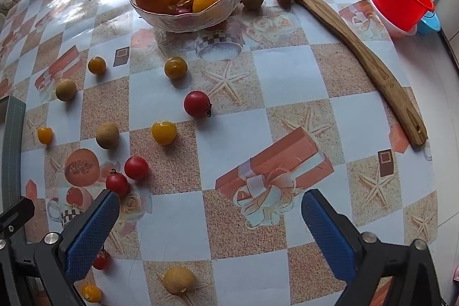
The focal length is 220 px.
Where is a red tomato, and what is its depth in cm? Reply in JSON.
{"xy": [135, 166], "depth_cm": 17.7}
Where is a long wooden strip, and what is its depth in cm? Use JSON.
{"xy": [382, 77], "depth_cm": 16.8}
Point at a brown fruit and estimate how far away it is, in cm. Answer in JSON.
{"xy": [108, 131], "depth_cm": 18.5}
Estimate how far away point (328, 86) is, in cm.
18.7
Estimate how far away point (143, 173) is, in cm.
17.9
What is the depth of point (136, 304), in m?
0.157
